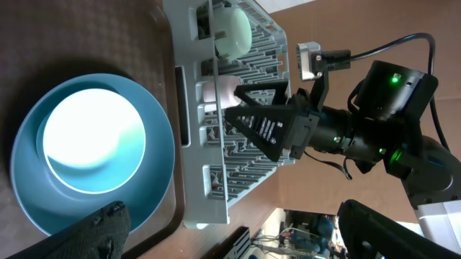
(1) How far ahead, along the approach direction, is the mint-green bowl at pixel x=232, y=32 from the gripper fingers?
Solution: 17.6 inches.
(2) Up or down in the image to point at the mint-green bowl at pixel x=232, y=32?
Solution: Up.
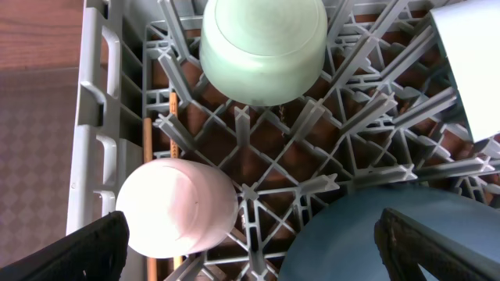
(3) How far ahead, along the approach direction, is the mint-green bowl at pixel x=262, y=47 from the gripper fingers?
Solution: 5.0 inches.
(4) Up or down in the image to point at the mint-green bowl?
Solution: Up.
